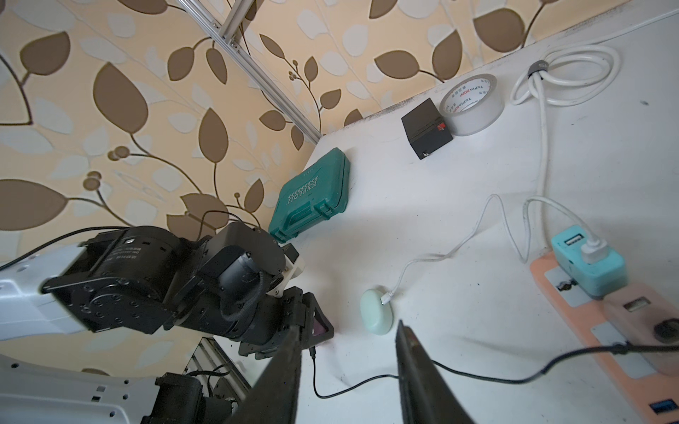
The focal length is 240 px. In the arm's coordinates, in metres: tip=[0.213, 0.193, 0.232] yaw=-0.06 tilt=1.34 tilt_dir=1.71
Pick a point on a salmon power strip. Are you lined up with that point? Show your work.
Salmon power strip: pixel (584, 323)
Spot straight below the gripper: (506, 415)
Error right in the image ≈ 0.088 m
Error up in the image ≈ 0.049 m
Image right, in the arm's axes = (cos(yaw), sin(yaw)) = (cos(-0.06), sin(-0.06)) = (0.998, -0.060)
Image up, in the arm's axes = (-sin(yaw), cos(yaw)) = (0.060, 0.998)
Move = error right * image right + error up * image up = 0.088 * (0.998, -0.060) + 0.049 * (0.060, 0.998) = (0.091, 0.044) m
Goal = tip + move = (0.213, 0.193) + (0.091, 0.044) = (0.304, 0.237) m
Distance to move = sqrt(0.091^2 + 0.044^2) = 0.101 m
Lined up (within 0.02 m)? 0.101 >= 0.02, so no
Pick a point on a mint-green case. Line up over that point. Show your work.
Mint-green case: pixel (375, 311)
Spot straight below the gripper: (506, 415)
Error right in the image ≈ -0.116 m
Error up in the image ≈ 0.113 m
Image right, in the arm's axes = (cos(yaw), sin(yaw)) = (cos(-0.06), sin(-0.06)) = (0.998, -0.060)
Image up, in the arm's axes = (-sin(yaw), cos(yaw)) = (0.060, 0.998)
Move = error right * image right + error up * image up = -0.116 * (0.998, -0.060) + 0.113 * (0.060, 0.998) = (-0.109, 0.120) m
Goal = tip + move = (0.213, 0.193) + (-0.109, 0.120) = (0.104, 0.313) m
Distance to move = sqrt((-0.109)^2 + 0.120^2) = 0.162 m
Lined up before moving (within 0.02 m)? 0.162 >= 0.02, so no
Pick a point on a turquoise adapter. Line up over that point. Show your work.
Turquoise adapter: pixel (593, 268)
Spot straight below the gripper: (506, 415)
Error right in the image ≈ 0.109 m
Error up in the image ≈ 0.070 m
Image right, in the arm's axes = (cos(yaw), sin(yaw)) = (cos(-0.06), sin(-0.06)) = (0.998, -0.060)
Image up, in the arm's axes = (-sin(yaw), cos(yaw)) = (0.060, 0.998)
Move = error right * image right + error up * image up = 0.109 * (0.998, -0.060) + 0.070 * (0.060, 0.998) = (0.113, 0.063) m
Goal = tip + move = (0.213, 0.193) + (0.113, 0.063) = (0.326, 0.256) m
Distance to move = sqrt(0.113^2 + 0.063^2) = 0.129 m
Lined up before moving (within 0.02 m)? 0.129 >= 0.02, so no
